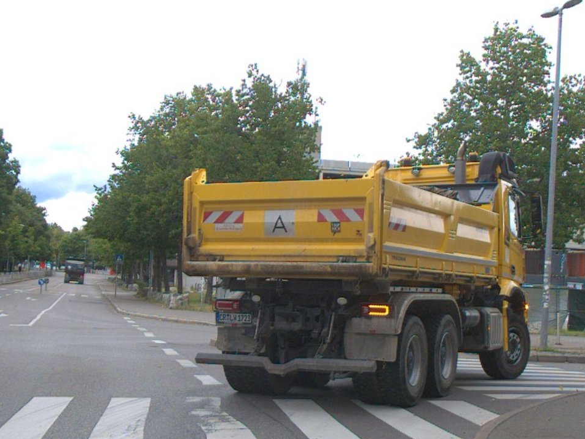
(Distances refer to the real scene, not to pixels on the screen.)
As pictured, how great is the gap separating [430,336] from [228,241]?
2.96 meters

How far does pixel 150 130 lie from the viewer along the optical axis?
61.3 metres

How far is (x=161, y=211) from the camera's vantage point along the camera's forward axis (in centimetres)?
5092

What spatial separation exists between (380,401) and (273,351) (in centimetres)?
151

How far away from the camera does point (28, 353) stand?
1826cm

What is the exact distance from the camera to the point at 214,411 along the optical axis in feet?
36.6

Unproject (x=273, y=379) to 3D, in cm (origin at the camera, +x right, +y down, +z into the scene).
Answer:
(-24, 194, 1254)

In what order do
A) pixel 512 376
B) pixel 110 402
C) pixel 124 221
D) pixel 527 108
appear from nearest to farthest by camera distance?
pixel 110 402 < pixel 512 376 < pixel 527 108 < pixel 124 221

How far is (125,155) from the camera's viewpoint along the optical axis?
59.0 metres

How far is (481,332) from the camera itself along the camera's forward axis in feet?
49.6

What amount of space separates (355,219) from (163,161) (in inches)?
1882

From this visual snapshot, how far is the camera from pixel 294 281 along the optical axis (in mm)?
12701

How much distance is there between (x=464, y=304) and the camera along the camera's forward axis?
1584cm

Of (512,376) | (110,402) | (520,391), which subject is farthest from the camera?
(512,376)

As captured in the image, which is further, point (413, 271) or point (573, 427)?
point (413, 271)

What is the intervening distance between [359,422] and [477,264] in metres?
4.62

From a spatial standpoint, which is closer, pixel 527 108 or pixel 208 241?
pixel 208 241

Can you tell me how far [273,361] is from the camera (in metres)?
12.5

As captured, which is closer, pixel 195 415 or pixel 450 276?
pixel 195 415

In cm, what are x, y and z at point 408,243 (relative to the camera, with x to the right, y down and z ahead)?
(137, 27, 1178)

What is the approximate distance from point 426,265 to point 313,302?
1474 millimetres

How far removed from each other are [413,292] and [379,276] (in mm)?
1264

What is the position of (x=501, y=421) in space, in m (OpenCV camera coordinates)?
(2.16, 2.00, 10.38)
